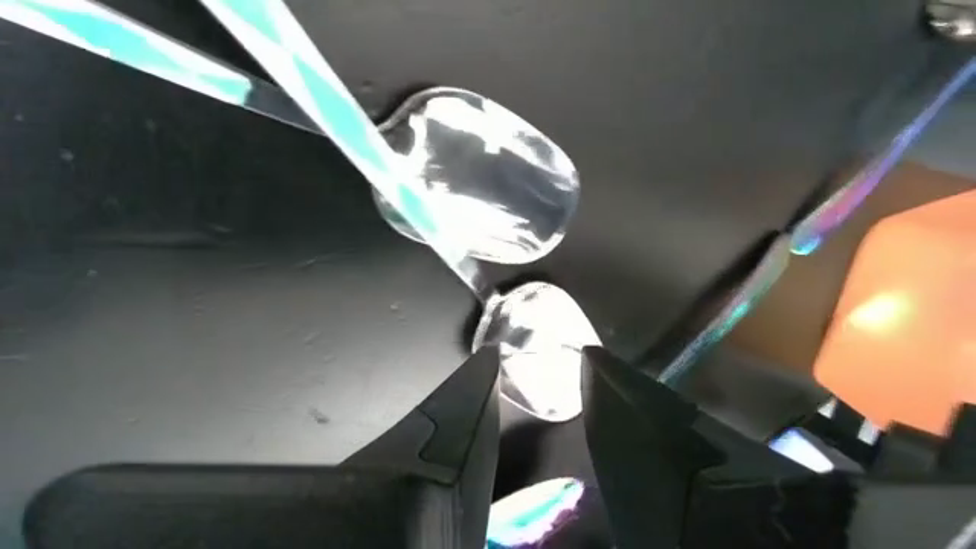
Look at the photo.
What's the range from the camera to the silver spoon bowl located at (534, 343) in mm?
154
